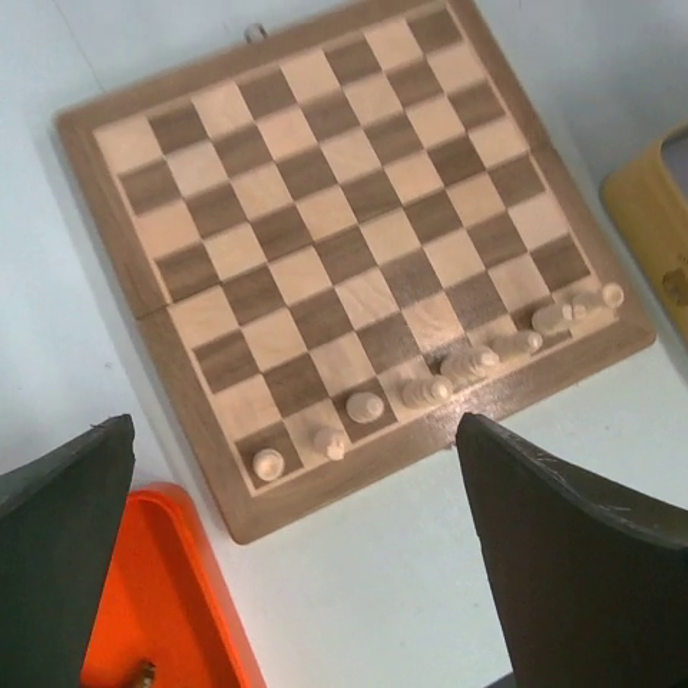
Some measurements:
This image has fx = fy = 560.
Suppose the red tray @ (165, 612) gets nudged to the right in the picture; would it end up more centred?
Yes
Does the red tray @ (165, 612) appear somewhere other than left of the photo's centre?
No
